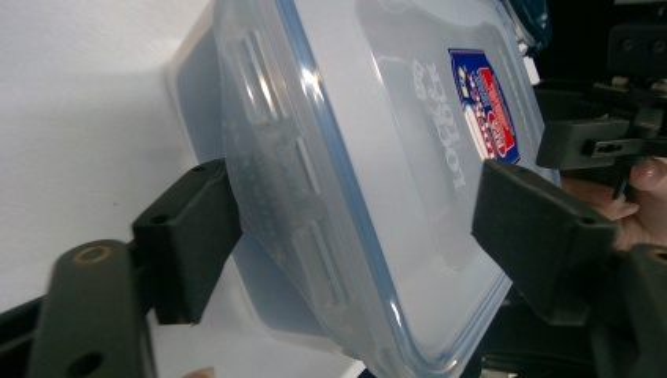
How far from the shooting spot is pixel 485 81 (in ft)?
0.461

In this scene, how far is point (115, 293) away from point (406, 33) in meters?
0.099

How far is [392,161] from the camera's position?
3.37 inches

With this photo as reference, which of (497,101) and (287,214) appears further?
(497,101)

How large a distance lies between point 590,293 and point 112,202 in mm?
124

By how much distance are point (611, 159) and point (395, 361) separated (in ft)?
0.570

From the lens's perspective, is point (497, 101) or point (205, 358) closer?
point (205, 358)

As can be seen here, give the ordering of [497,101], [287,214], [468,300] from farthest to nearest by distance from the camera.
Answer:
[497,101], [468,300], [287,214]

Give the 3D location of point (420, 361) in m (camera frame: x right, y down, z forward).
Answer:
(0.020, 0.039, 0.078)

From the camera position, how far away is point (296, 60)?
71mm

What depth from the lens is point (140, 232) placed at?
66 millimetres

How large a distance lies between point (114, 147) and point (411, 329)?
0.324 feet

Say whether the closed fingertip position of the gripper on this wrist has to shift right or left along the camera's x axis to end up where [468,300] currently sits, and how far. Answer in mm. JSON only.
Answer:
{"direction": "right", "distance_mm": 29}

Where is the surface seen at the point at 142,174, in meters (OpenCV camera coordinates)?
(-0.060, -0.005, 0.107)

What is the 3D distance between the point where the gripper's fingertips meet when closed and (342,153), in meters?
0.040

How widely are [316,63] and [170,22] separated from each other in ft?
0.271

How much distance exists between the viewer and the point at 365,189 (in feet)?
0.253

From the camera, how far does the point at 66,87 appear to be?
0.098 m

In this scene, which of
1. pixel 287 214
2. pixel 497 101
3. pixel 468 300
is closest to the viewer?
pixel 287 214

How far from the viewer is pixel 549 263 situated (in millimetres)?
74

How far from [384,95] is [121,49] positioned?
8.8cm

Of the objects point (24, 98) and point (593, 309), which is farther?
point (24, 98)

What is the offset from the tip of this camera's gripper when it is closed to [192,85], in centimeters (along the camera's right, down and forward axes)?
(-5.8, -3.7, 0.5)

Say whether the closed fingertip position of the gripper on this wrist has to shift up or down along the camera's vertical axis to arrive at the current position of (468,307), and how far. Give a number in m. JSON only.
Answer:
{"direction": "down", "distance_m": 0.032}

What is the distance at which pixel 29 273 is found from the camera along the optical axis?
0.084 meters

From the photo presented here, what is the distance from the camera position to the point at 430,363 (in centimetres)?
8.1

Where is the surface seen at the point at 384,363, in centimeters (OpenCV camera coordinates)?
(1.1, 3.9, 7.6)
